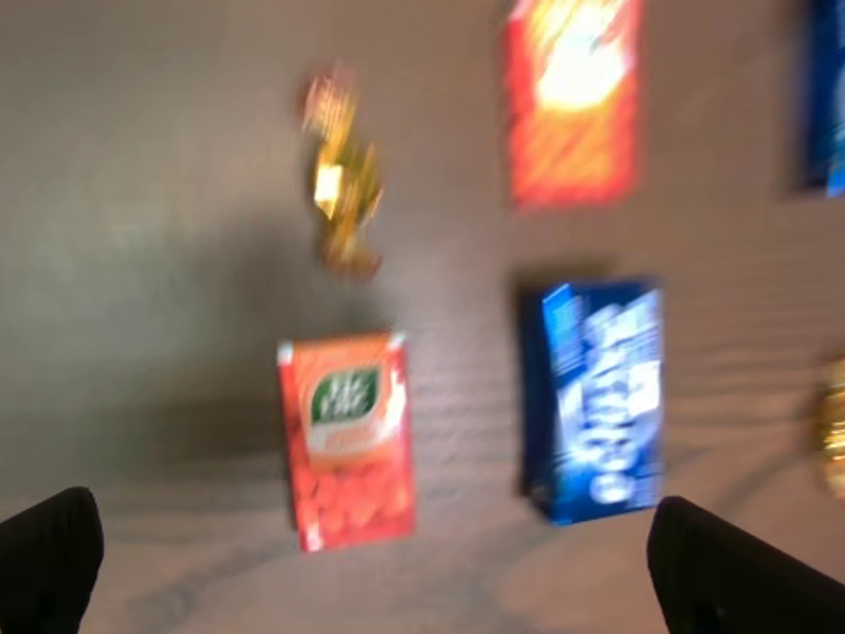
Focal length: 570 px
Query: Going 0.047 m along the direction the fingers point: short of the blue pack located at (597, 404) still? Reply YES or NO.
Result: YES.
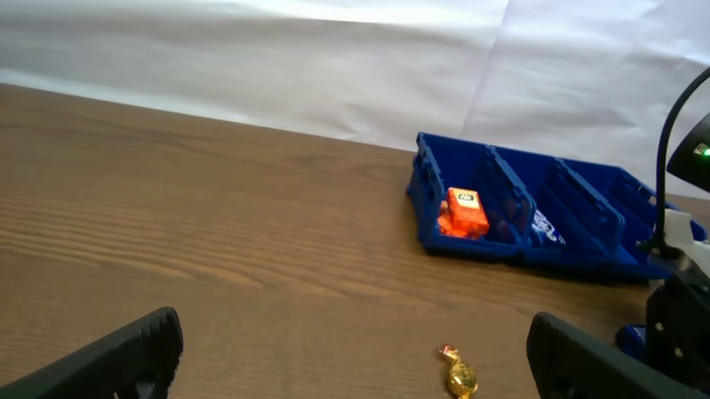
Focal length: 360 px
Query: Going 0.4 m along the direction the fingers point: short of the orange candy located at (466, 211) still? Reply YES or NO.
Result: NO.
